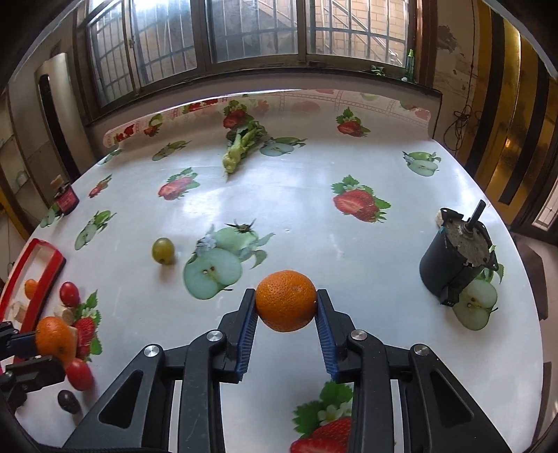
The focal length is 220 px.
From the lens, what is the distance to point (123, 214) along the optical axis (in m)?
0.266

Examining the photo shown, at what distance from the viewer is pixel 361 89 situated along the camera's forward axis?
870 mm

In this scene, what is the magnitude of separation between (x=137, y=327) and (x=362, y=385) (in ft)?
0.636

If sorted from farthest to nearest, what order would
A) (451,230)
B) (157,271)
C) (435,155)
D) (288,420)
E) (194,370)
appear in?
(435,155)
(157,271)
(451,230)
(288,420)
(194,370)

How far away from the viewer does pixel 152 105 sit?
1.090 meters

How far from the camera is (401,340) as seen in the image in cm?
14.1

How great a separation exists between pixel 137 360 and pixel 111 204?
366mm

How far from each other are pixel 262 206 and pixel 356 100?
35.5 cm

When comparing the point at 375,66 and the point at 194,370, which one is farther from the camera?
the point at 375,66

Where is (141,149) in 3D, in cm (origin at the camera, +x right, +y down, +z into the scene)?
(-39.3, -24.8, 45.5)

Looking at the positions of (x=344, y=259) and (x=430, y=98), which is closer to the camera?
(x=344, y=259)

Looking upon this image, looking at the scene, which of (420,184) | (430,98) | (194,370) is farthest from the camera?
(430,98)

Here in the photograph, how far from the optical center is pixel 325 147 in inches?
14.13

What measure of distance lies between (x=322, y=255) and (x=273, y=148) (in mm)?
247

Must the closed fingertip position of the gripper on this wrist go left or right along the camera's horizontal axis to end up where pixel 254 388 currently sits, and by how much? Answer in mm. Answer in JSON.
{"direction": "left", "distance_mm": 23}

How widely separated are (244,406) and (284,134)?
1.443 feet

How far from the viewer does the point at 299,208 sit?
0.815 feet

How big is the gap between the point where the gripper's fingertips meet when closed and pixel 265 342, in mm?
49

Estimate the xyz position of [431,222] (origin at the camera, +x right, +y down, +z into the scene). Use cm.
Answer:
(18.5, -2.3, 22.4)

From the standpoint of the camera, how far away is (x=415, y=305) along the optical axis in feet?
0.521

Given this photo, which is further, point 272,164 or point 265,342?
point 272,164

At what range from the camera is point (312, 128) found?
1.356 ft

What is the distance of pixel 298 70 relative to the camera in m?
0.868

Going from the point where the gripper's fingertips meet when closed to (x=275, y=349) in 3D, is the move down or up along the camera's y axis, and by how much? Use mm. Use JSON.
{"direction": "down", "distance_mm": 45}

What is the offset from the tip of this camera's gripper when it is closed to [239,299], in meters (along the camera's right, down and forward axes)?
(-0.039, 0.014, 0.046)

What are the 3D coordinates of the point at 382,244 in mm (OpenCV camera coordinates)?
(102, 5, 207)

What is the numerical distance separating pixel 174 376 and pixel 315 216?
8.12 inches
